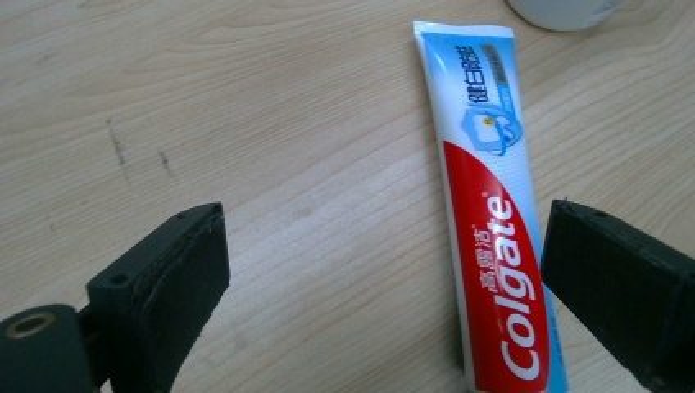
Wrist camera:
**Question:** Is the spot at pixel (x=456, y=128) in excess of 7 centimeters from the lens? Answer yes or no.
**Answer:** Yes

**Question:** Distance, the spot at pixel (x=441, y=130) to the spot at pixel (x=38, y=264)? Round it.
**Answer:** 21 centimeters

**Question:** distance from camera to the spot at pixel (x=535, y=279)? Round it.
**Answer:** 14 centimeters

